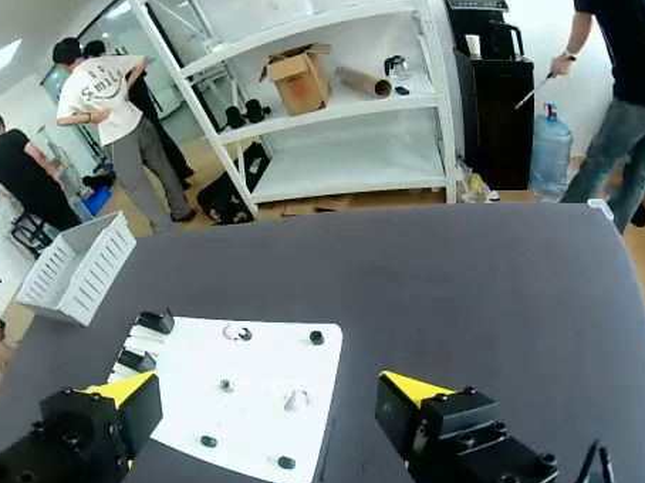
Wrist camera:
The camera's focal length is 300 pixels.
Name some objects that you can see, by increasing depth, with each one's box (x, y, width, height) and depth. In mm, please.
- black plastic part: [116, 349, 40, 23], 336 mm
- black plastic part: [135, 308, 40, 27], 355 mm
- white plastic basket: [16, 212, 120, 113], 620 mm
- cardboard box: [259, 44, 72, 72], 1036 mm
- cardboard tube: [335, 67, 57, 31], 1049 mm
- white metal shelf: [219, 75, 220, 70], 1120 mm
- white metal shelf: [251, 135, 195, 68], 1540 mm
- black backpack: [197, 142, 73, 82], 1812 mm

